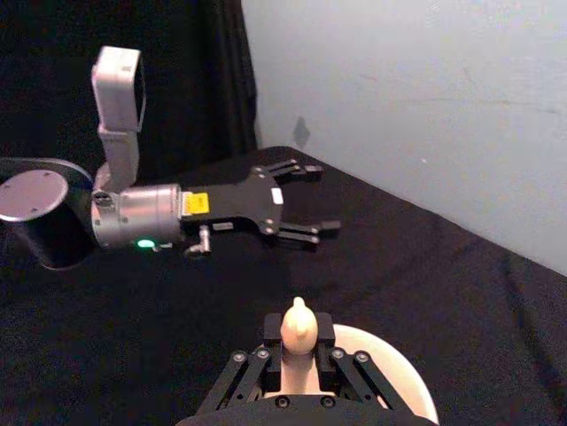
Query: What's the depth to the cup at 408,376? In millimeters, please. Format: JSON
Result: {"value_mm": 234}
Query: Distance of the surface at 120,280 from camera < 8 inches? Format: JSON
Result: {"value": false}
